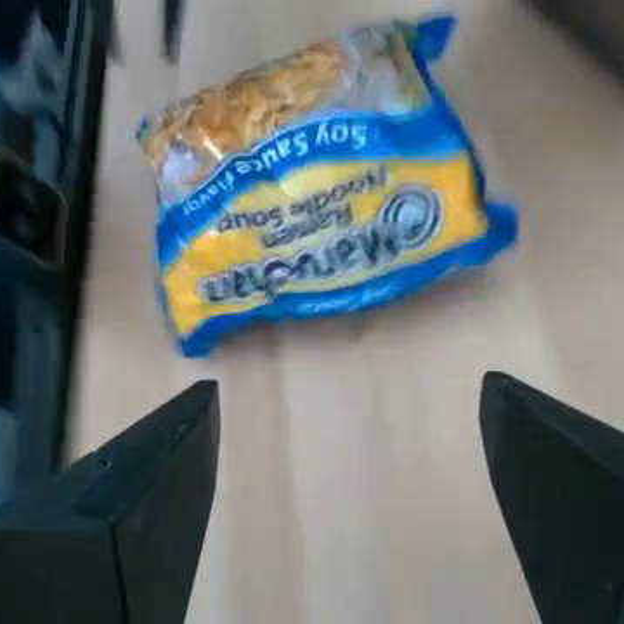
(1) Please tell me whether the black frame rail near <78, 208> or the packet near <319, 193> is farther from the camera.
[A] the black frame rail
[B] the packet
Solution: A
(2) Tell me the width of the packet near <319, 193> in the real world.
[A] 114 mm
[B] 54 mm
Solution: A
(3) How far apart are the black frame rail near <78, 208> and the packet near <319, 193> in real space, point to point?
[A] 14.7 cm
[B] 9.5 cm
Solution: A
